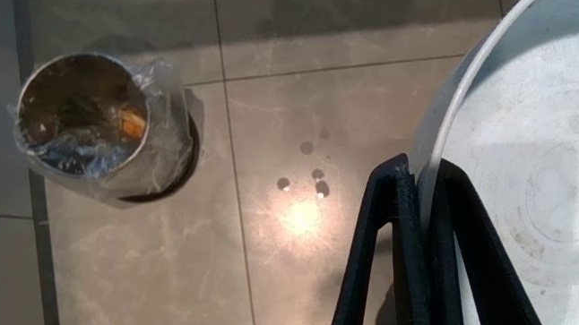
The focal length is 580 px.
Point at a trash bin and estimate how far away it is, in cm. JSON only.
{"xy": [94, 126], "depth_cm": 96.5}
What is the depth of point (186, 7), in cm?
116.4
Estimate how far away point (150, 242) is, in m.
1.138
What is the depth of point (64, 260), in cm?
112.0
